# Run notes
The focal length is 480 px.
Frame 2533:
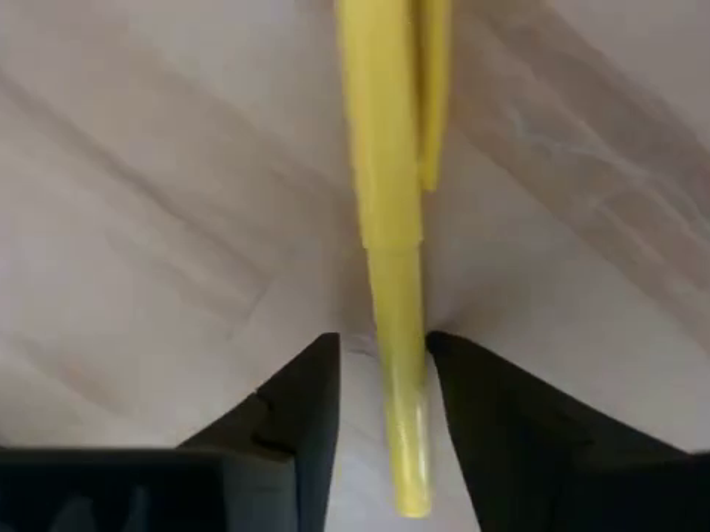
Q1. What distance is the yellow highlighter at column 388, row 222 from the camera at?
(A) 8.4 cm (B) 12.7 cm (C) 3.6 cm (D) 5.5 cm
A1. A

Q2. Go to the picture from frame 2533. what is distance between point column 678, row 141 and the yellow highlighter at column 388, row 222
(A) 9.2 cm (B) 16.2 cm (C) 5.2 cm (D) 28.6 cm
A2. C

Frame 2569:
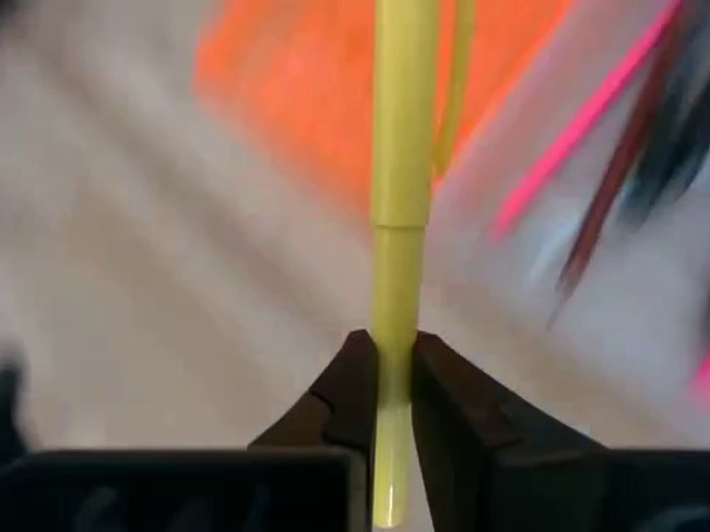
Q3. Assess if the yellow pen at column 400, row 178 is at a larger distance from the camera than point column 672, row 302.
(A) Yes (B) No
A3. B

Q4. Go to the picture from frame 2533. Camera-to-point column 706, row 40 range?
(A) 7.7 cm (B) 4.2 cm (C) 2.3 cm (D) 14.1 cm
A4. A

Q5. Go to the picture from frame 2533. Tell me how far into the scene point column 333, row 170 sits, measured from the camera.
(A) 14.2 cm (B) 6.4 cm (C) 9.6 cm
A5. C

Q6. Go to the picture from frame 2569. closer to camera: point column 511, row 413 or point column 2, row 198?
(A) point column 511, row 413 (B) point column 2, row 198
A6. A

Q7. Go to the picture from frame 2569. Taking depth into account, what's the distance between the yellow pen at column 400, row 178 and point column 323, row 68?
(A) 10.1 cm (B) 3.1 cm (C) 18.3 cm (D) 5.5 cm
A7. C

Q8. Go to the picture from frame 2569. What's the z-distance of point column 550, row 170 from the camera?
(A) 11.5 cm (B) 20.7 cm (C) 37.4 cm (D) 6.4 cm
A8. B

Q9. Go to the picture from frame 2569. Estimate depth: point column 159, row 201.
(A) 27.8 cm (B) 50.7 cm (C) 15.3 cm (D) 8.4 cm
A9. A

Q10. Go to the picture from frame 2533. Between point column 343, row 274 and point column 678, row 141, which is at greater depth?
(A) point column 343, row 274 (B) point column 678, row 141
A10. A

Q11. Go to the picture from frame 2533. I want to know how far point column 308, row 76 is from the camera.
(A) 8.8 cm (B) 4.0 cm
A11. A

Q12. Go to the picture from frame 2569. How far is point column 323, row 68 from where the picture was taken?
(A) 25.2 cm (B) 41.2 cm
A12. A

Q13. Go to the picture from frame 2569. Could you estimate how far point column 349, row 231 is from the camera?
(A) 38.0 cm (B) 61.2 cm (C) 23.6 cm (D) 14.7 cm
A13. C

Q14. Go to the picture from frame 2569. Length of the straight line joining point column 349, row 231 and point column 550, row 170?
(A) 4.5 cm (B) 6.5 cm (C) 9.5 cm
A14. C

